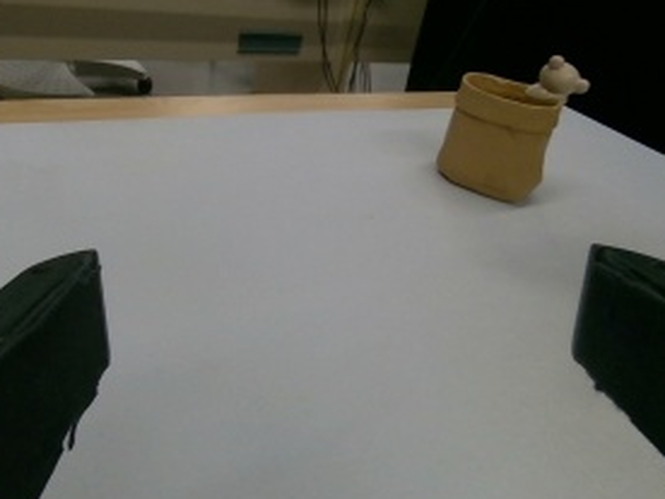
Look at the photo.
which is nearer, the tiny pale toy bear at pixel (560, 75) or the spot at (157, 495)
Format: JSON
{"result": "spot at (157, 495)"}

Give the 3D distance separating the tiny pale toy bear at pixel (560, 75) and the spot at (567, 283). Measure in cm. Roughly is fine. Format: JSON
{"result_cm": 16}

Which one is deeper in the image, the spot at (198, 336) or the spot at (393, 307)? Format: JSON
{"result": "spot at (393, 307)"}

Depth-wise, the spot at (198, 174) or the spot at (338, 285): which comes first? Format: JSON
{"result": "spot at (338, 285)"}

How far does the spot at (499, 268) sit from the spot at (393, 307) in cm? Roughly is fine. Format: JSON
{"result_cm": 9}

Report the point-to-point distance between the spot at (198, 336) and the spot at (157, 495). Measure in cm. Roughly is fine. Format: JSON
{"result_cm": 8}

